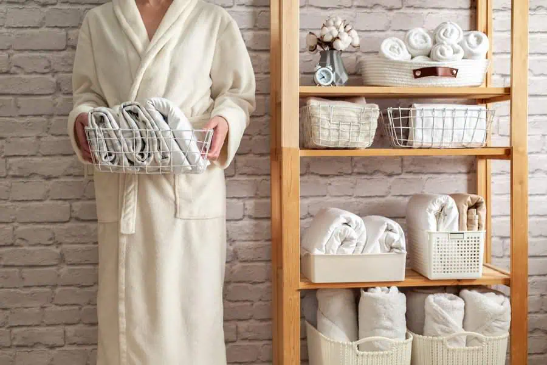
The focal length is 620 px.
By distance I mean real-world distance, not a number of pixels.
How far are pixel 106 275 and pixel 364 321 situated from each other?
2.71 feet

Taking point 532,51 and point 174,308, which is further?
point 532,51

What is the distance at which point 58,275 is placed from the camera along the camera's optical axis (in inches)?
87.5

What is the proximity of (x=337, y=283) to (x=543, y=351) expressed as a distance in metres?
0.99

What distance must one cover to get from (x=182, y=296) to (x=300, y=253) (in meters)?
0.46

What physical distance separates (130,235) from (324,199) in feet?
2.47

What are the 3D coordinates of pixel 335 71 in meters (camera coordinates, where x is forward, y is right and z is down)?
(2.02, 0.20, -0.36)

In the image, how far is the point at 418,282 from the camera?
199cm

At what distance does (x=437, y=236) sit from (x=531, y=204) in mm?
598

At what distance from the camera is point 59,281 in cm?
222

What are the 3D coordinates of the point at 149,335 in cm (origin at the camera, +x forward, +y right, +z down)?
(187, -38, 46)

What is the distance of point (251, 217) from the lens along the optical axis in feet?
7.44

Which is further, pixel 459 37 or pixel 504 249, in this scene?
pixel 504 249

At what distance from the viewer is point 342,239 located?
1955mm

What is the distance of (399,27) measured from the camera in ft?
7.45

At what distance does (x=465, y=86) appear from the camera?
1.99 meters

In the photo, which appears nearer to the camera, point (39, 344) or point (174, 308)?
point (174, 308)

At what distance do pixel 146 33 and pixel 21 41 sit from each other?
56cm

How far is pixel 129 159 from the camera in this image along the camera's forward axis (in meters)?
1.73

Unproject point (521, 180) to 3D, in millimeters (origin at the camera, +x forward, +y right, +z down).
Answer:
(1980, 794, -5)

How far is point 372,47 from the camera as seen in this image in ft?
7.44
